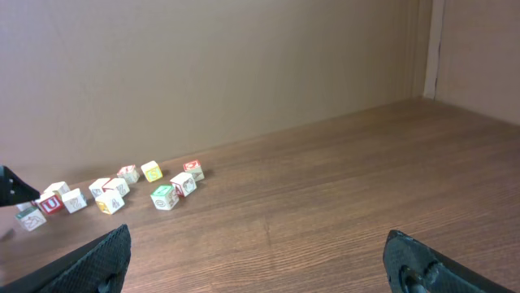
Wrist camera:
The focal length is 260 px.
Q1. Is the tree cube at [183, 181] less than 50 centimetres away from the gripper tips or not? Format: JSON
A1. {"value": true}

